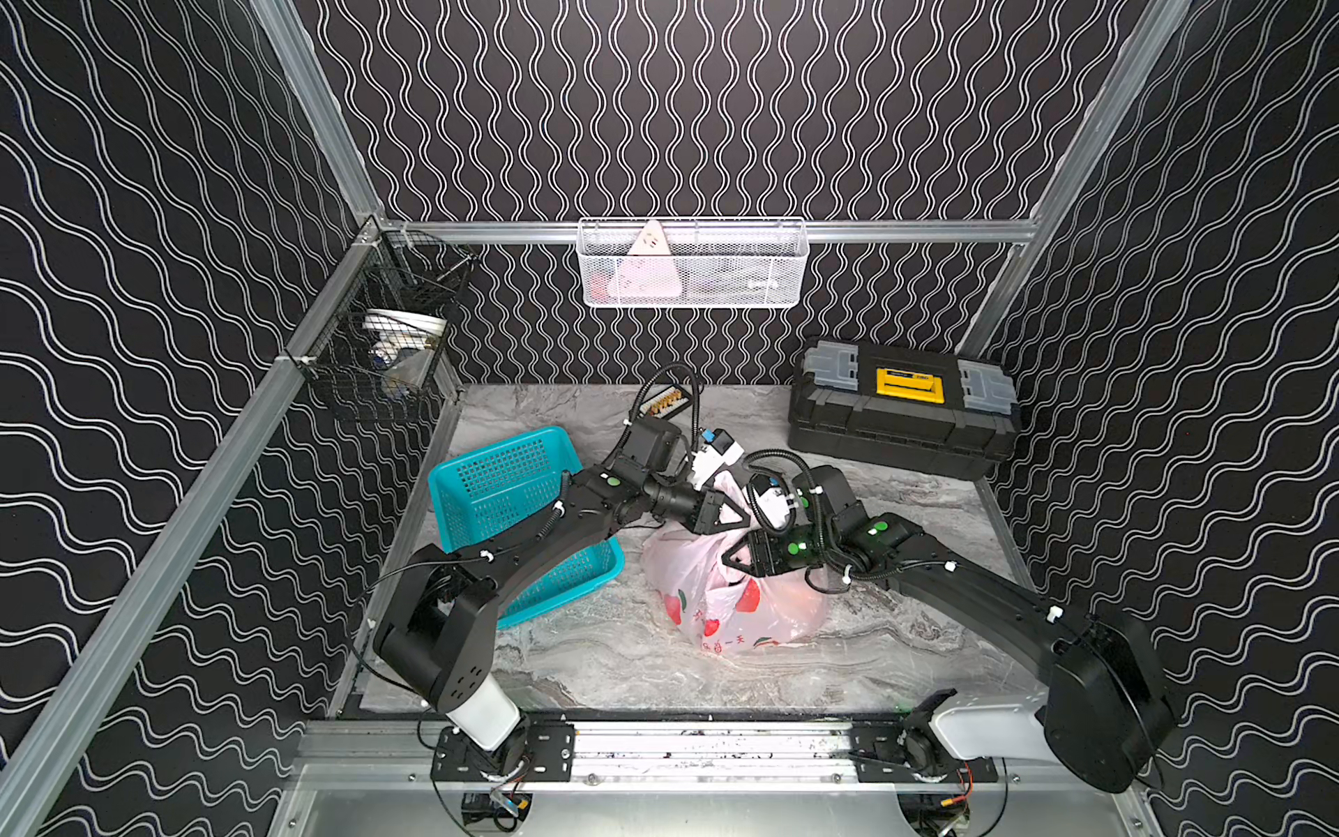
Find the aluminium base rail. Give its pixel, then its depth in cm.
(648, 755), 76.9 cm
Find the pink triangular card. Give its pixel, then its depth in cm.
(632, 277), 88.9 cm
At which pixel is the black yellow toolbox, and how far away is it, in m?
(968, 406), 0.952 m
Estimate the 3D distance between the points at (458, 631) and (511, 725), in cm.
27.4
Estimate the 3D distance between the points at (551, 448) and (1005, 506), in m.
0.921
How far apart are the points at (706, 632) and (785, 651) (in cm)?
16.7
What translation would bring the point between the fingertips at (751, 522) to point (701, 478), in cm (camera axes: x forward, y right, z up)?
-3.9, -7.6, 6.6
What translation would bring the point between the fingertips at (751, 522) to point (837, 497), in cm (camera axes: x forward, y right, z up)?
-10.7, 9.3, 4.7
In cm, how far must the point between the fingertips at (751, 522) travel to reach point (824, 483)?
15.2
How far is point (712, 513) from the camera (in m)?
0.723
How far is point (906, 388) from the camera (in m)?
0.999
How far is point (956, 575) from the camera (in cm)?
53.4
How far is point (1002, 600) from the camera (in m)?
0.490
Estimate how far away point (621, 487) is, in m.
0.630
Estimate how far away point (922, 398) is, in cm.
97.4
